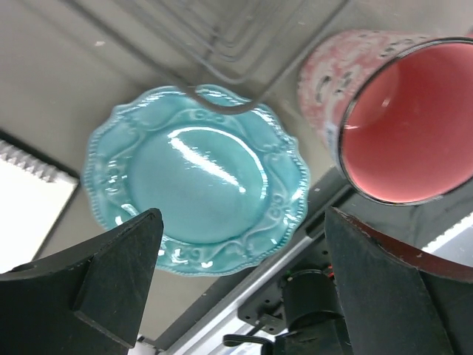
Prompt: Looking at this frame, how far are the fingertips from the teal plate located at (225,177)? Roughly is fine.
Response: 13 cm away.

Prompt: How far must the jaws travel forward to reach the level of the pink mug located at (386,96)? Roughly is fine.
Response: 11 cm.

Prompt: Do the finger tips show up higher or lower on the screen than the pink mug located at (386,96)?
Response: The finger tips are lower in the image.

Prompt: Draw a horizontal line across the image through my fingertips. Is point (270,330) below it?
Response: Yes.

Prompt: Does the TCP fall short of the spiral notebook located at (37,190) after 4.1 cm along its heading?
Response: yes

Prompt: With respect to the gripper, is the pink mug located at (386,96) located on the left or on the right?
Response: Right, as far as I can tell.

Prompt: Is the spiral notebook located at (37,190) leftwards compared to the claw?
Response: yes

